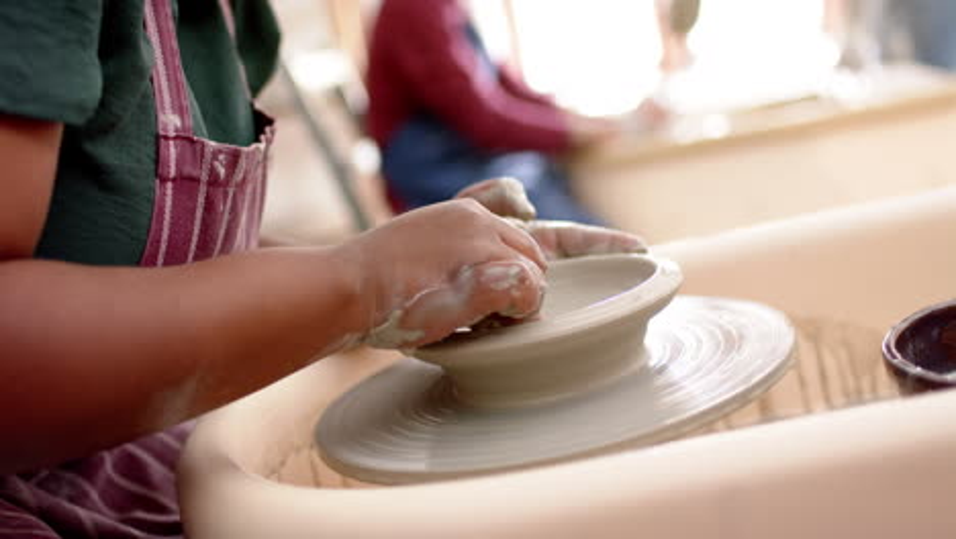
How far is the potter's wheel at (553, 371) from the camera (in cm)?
80.4
